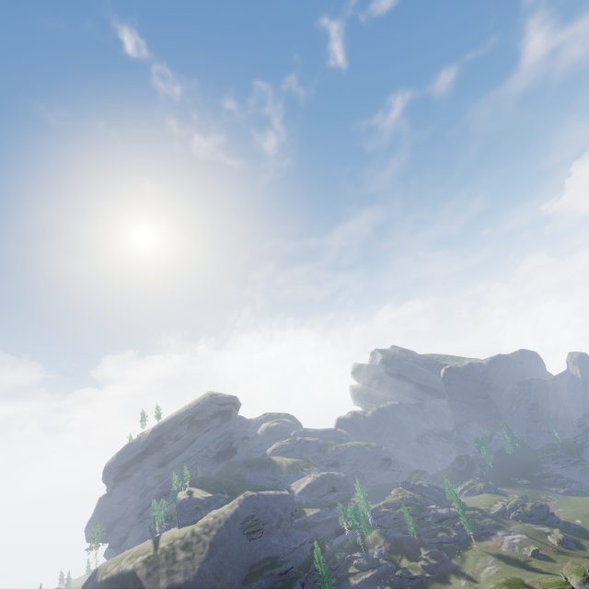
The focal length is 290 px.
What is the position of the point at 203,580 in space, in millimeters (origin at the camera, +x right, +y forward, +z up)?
(-23663, 76875, -74593)

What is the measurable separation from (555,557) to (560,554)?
2949 mm

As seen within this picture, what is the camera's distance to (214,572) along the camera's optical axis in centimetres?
7912

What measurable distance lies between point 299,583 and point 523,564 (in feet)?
188

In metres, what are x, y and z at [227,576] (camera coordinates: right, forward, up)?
(-18.05, 79.69, -76.33)

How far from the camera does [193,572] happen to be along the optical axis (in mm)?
77438

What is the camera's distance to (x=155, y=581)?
76000 mm

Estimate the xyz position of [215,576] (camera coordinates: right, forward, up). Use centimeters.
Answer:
(-2099, 7856, -7525)

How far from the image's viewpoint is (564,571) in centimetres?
4506

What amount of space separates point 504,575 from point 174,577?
82.7m

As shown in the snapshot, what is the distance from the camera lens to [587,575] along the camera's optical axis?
1674 inches

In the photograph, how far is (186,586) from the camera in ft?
245

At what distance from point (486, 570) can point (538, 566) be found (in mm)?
12027

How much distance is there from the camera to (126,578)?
3095 inches

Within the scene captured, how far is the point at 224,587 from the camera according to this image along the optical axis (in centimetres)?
7731

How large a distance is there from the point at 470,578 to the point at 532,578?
14093 millimetres

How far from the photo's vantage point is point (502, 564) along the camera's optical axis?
248ft
